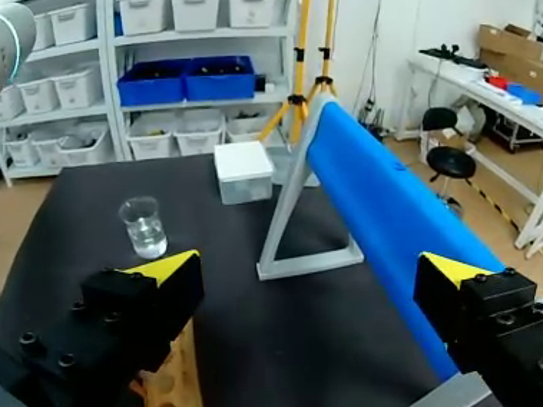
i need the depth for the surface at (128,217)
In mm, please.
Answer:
439 millimetres
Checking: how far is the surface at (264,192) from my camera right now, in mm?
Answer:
594 millimetres
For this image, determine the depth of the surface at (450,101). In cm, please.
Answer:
259.3 centimetres
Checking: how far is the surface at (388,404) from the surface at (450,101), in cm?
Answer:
314.5 centimetres
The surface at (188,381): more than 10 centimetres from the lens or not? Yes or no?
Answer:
Yes
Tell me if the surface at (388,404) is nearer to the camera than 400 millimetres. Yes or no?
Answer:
Yes
